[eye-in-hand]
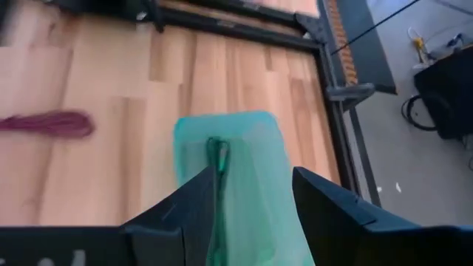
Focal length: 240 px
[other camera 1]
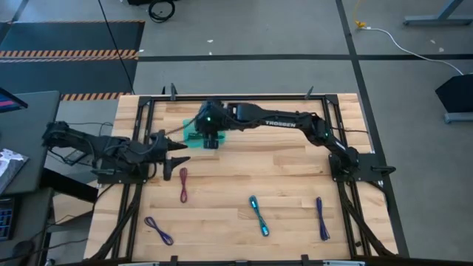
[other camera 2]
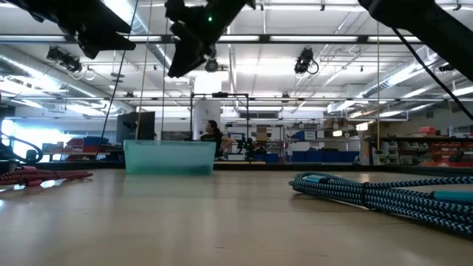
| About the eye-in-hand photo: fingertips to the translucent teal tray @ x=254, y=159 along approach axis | 8in |
